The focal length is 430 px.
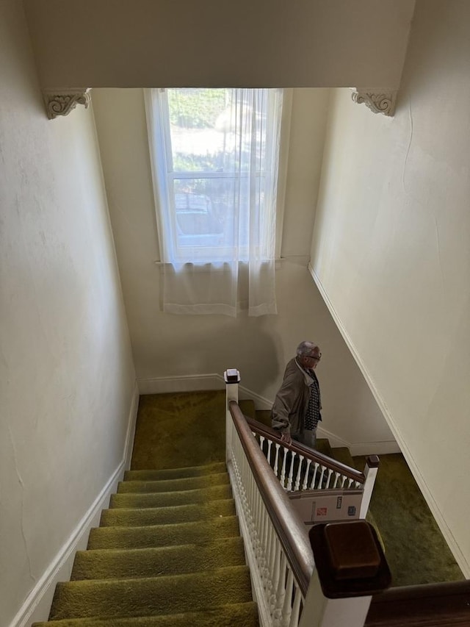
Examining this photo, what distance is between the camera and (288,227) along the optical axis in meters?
3.66

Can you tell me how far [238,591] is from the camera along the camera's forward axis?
1.84 metres

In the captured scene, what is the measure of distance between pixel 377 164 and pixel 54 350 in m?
1.91

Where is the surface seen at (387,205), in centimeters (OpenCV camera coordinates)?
(79, -56, 222)

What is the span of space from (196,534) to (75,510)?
640 mm

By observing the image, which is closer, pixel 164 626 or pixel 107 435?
pixel 164 626

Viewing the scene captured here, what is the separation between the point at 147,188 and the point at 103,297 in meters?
0.95

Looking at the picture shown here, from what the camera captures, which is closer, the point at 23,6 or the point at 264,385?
the point at 23,6

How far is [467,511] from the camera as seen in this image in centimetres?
157

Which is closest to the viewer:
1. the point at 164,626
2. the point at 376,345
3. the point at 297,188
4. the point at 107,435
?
the point at 164,626

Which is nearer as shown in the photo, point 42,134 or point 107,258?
point 42,134

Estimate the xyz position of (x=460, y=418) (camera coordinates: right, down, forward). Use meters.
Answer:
(0.85, 0.39, 1.60)

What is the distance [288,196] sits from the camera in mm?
3516

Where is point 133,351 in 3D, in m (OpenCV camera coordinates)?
(-1.00, 0.38, 4.23)

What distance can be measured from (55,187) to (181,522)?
1939mm

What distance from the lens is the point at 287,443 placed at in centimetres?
271

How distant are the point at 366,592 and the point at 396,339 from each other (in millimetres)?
1596

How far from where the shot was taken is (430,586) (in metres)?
0.74

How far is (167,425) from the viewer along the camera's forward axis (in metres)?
4.17

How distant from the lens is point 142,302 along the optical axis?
12.9ft

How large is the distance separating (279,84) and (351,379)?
3208 millimetres

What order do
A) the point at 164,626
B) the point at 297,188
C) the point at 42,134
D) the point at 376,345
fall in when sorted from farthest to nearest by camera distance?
1. the point at 297,188
2. the point at 376,345
3. the point at 42,134
4. the point at 164,626

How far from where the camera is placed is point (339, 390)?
4.59 meters
